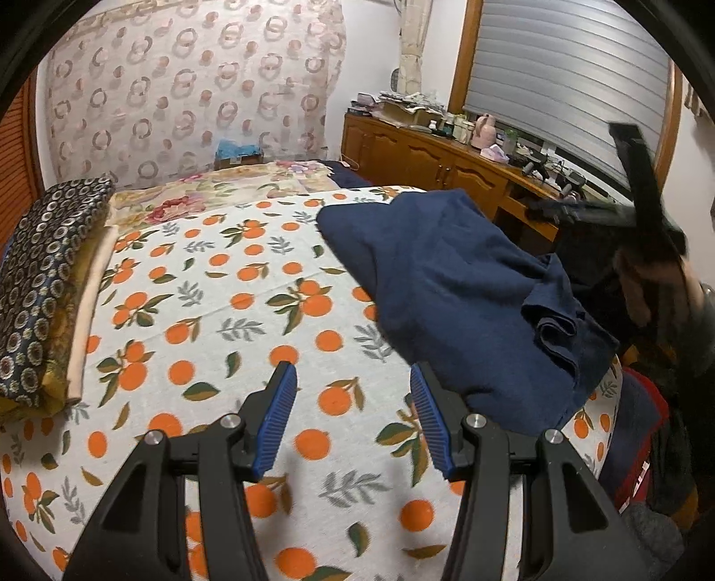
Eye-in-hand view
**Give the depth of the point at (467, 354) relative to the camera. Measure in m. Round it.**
Approximately 0.18 m.

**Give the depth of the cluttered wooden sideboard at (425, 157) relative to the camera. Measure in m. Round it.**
Approximately 1.42 m.

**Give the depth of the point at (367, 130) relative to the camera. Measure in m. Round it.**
Approximately 1.76 m.

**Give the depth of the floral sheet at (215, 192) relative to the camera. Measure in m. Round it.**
Approximately 1.00 m.

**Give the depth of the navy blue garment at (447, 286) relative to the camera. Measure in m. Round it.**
Approximately 0.23 m.

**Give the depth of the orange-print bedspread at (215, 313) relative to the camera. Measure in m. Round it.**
Approximately 0.21 m.

